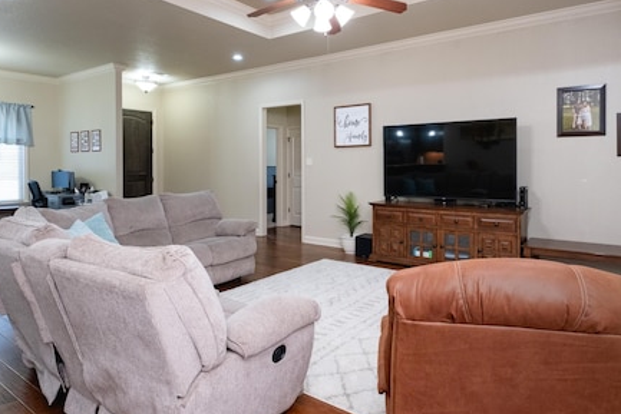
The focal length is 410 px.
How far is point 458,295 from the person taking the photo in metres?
1.11

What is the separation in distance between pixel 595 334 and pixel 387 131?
439 cm

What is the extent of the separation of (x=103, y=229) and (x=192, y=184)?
5.03 metres

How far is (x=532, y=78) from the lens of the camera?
4372mm

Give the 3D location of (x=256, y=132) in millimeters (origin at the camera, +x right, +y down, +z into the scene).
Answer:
(-908, -1274, 6942)

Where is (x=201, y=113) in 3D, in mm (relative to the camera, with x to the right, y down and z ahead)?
(-2031, -1767, 7735)

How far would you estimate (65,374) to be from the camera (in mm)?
2181

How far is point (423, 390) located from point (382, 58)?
499cm

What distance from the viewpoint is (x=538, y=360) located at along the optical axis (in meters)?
1.10

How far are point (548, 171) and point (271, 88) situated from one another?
4.24 metres

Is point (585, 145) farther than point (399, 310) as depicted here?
Yes

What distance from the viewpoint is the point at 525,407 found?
115cm

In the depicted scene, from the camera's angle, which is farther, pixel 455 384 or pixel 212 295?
pixel 212 295

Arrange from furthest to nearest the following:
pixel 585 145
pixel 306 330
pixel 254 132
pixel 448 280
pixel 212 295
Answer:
1. pixel 254 132
2. pixel 585 145
3. pixel 306 330
4. pixel 212 295
5. pixel 448 280

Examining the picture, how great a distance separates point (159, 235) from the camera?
4.31 meters

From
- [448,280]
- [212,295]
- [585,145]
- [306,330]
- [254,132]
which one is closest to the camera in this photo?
[448,280]

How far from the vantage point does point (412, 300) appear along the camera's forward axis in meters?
1.14

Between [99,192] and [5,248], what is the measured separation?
16.7 feet

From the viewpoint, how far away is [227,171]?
7.43 meters

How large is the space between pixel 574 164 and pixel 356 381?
3382 millimetres

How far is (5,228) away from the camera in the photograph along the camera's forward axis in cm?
235

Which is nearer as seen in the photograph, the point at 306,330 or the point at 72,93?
the point at 306,330

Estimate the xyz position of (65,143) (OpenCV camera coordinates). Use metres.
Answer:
(-4.53, -1.19, 7.75)
